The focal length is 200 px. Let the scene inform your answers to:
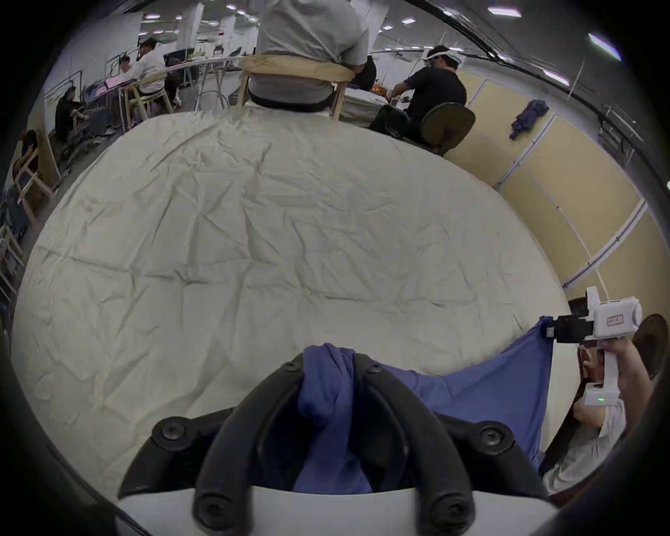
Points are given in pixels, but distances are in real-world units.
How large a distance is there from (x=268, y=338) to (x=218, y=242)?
5.51 inches

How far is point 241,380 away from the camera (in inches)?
6.16

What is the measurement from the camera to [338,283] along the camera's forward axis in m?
0.242

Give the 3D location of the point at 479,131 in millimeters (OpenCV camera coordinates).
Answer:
(1453, -1382, 1313)

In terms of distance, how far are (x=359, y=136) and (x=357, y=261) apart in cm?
53.3

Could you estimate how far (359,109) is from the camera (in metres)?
1.313

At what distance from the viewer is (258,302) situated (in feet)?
0.666

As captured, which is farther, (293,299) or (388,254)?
(388,254)

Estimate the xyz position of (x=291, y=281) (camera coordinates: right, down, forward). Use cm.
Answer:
(-5.0, 1.4, 22.7)

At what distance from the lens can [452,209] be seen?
45.8 centimetres

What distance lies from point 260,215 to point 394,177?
0.347 meters

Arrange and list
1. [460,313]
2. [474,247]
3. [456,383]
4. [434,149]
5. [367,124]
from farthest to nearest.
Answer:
1. [367,124]
2. [434,149]
3. [474,247]
4. [460,313]
5. [456,383]

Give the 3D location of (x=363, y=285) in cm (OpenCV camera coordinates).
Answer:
(3.6, 2.2, 25.0)

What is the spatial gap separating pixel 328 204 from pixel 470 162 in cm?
204.6

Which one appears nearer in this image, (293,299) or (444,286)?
(293,299)

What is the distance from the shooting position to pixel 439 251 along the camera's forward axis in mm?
337

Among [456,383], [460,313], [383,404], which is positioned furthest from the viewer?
[460,313]

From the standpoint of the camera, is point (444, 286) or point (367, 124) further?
point (367, 124)

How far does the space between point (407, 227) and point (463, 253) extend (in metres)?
0.143

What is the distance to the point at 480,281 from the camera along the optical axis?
1.087 feet

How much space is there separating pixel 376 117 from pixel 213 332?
186.6cm

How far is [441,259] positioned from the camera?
32.5 centimetres

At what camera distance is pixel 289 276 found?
230mm
